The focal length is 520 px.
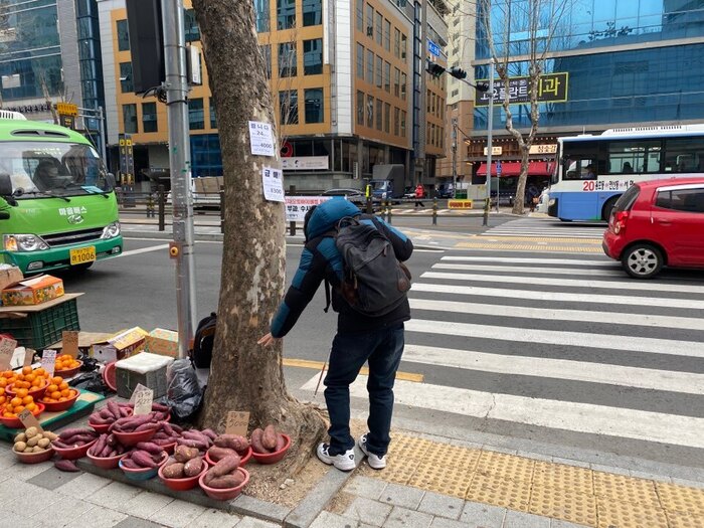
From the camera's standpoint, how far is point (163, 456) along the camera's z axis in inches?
126

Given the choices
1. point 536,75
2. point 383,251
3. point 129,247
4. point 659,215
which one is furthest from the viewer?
point 536,75

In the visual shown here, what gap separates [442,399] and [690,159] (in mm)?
18082

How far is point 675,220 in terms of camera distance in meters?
8.91

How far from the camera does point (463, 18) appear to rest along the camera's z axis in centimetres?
5012

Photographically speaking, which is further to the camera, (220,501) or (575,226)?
(575,226)

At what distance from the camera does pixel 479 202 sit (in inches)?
1507

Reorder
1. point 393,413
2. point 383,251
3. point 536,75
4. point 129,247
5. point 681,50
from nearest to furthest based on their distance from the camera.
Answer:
point 383,251
point 393,413
point 129,247
point 536,75
point 681,50

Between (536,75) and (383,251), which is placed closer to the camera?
(383,251)

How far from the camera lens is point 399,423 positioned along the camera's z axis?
4.10 meters

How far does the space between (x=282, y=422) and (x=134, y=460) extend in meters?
0.92

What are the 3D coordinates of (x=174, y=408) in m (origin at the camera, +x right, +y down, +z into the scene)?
(-1.22, 1.00, 3.59)

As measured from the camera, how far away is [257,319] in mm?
3350

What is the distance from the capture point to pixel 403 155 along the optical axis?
5928 cm

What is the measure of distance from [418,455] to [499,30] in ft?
139

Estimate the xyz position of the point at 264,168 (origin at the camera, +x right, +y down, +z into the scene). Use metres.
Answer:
(-0.57, -0.61, 3.34)

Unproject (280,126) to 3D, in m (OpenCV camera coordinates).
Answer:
(-5.04, -9.65, 36.41)

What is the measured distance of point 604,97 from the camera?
38.8 metres

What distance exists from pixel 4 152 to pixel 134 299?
10.1ft

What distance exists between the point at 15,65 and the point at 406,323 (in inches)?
2434

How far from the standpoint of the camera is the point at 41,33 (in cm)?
5166

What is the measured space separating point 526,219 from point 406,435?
22495 millimetres

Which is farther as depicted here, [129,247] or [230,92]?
[129,247]
